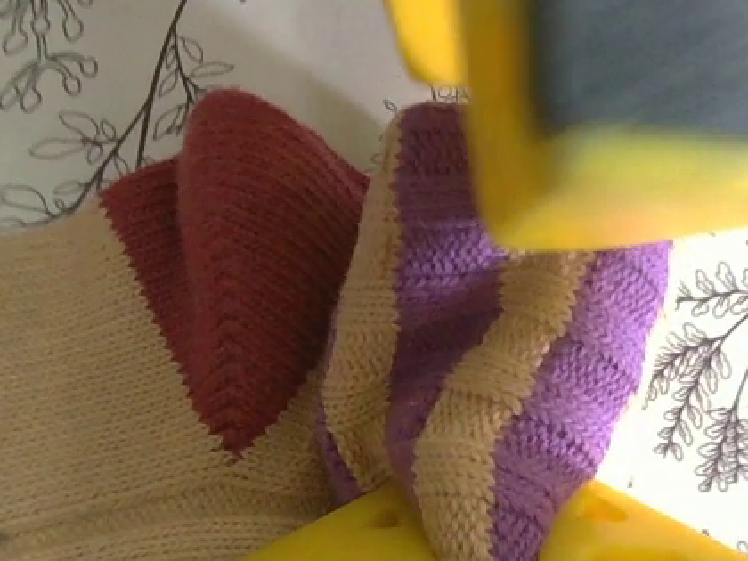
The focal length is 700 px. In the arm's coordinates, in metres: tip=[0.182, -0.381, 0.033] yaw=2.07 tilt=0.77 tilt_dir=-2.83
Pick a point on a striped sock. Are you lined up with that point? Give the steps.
Striped sock: pixel (487, 373)
Where the gripper would land if lowered straight down: (487, 520)
Offset right in the picture ≈ -0.003 m
Offset up in the picture ≈ 0.017 m
Picture right, in the arm's axes = (cos(yaw), sin(yaw)) = (cos(2.07), sin(2.07)) = (-0.479, 0.878)
Picture up, in the arm's axes = (-sin(yaw), cos(yaw)) = (-0.878, -0.479)
Move = offset right × picture right + offset up × picture up = -0.003 × (-0.479, 0.878) + 0.017 × (-0.878, -0.479) = (-0.013, -0.011) m
Target = tip + move = (0.182, -0.381) + (-0.013, -0.011) = (0.169, -0.392) m
Distance to move = √((-0.013)² + (-0.011)²) = 0.017 m
Lined up (within 0.02 m)? 0.017 < 0.02, so yes
